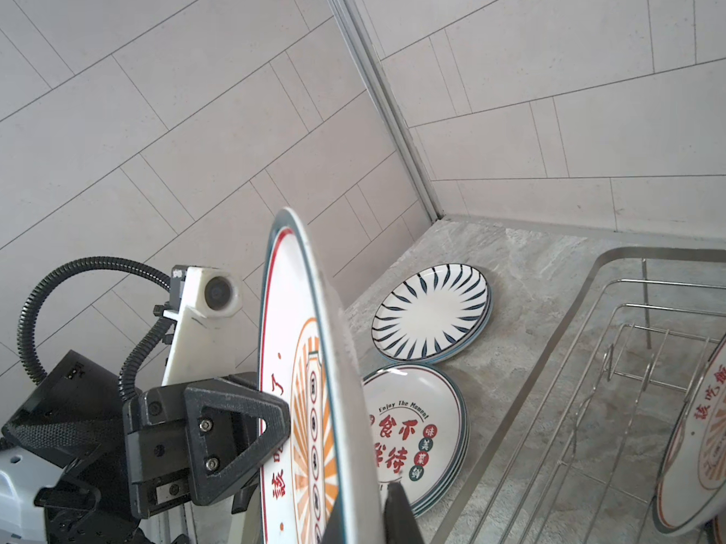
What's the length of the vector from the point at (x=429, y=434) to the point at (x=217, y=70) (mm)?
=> I'd say 640 mm.
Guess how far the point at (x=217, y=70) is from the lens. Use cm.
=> Depth: 64.9 cm.
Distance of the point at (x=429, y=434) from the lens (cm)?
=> The point at (x=429, y=434) sits about 42.8 cm away.
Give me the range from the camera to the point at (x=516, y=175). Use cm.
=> Roughly 66.3 cm from the viewpoint.
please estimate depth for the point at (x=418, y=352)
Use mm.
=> It's roughly 542 mm from the lens.
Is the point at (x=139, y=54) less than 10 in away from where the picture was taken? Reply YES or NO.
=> NO
